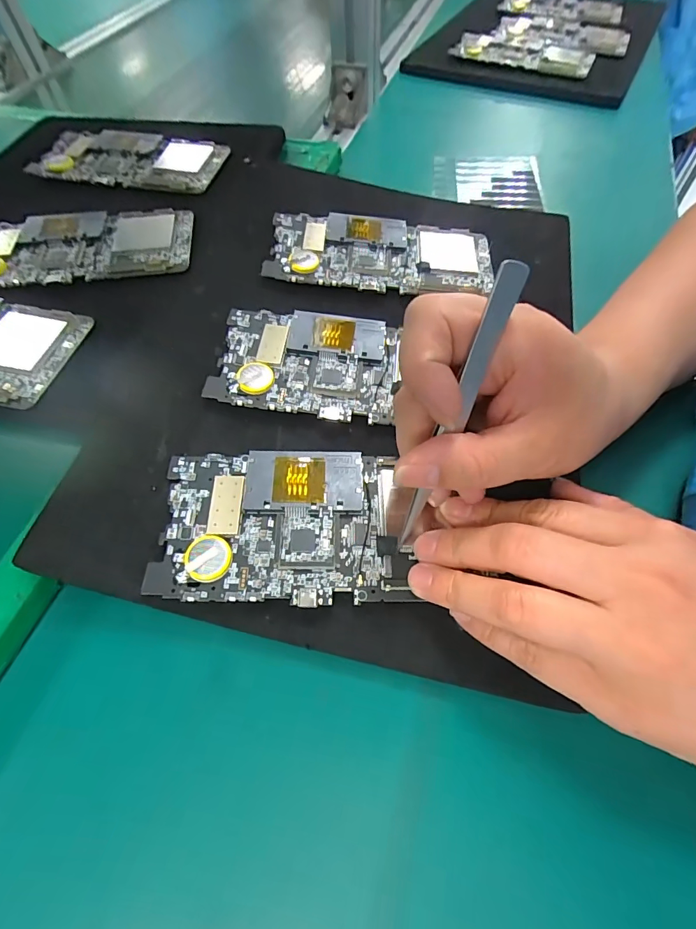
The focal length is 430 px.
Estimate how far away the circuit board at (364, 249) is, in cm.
29.6
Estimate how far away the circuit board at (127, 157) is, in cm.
35.2
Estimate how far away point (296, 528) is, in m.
0.200
